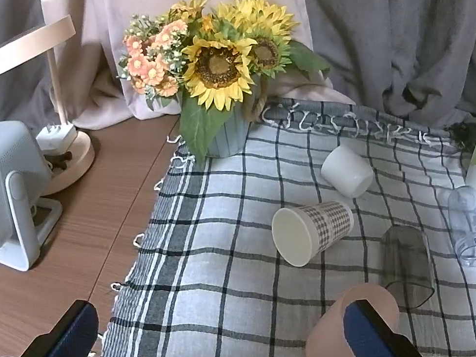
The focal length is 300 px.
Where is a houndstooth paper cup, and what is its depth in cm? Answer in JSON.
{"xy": [306, 230], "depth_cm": 32.4}
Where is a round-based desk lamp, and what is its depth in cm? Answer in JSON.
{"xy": [57, 137], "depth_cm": 51.7}
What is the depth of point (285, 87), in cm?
56.2
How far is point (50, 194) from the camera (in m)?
0.49
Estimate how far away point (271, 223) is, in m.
0.42
